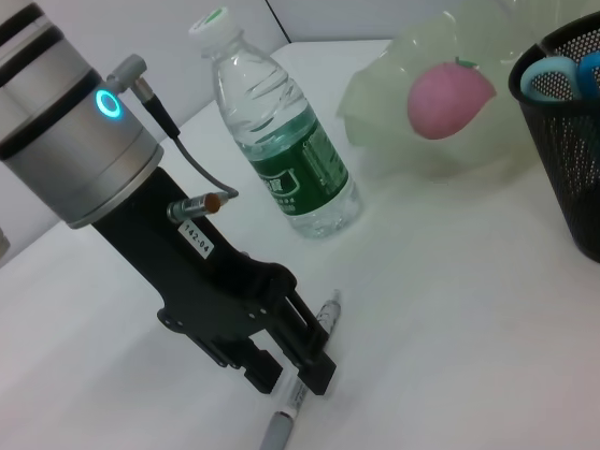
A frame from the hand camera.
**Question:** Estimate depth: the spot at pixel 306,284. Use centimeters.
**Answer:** 47cm.

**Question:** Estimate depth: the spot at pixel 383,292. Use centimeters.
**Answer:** 42cm.

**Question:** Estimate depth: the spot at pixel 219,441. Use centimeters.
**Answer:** 39cm.

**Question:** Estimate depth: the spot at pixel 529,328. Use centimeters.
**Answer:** 34cm.

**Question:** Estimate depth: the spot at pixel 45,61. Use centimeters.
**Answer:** 27cm.

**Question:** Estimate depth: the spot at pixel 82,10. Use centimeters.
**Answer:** 81cm.

